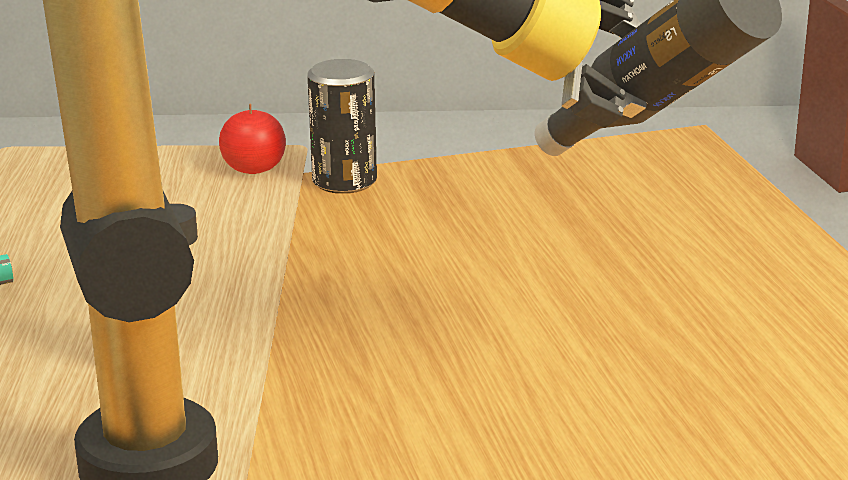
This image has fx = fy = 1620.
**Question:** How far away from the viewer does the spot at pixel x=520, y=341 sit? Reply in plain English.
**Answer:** Approximately 1358 mm.

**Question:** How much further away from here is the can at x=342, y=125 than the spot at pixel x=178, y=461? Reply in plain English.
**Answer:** Close to 441 mm.

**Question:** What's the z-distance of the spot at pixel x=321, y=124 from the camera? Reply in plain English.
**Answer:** The depth is 1593 mm.

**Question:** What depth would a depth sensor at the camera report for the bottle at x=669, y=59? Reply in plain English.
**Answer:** Its depth is about 1131 mm.

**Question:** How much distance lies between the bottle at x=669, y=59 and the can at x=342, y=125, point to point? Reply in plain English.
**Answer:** I get 520 mm.

